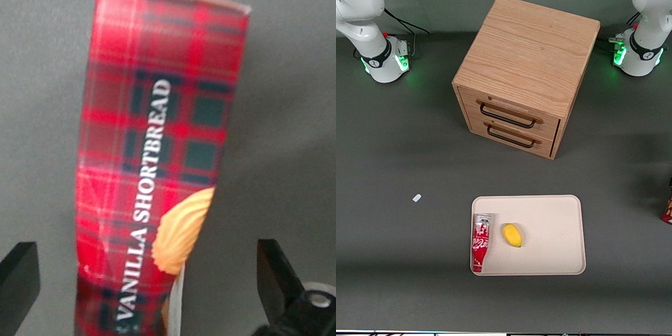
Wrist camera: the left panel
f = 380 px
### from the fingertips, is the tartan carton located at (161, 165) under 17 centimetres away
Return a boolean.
True

